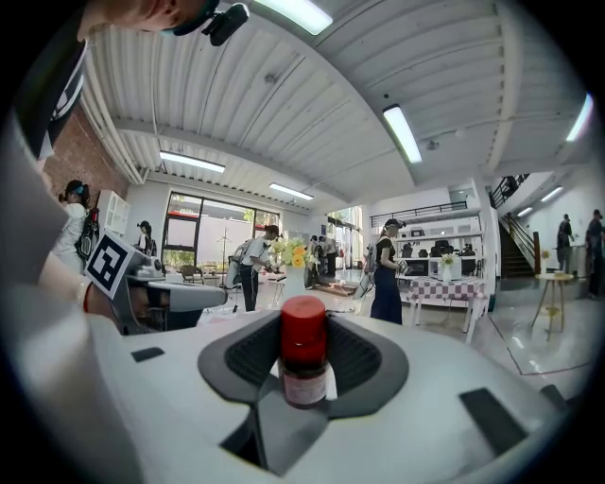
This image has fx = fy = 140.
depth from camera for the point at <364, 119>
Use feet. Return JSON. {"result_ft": 5.2}
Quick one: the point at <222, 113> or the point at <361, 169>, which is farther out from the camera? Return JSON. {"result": "point at <361, 169>"}
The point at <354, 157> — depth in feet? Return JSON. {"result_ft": 8.0}
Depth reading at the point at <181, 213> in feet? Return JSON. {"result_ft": 10.9}
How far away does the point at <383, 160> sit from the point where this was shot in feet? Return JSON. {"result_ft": 7.8}
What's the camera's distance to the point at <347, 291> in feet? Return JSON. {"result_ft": 12.0}
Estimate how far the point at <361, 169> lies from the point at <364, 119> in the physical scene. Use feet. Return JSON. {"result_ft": 4.3}
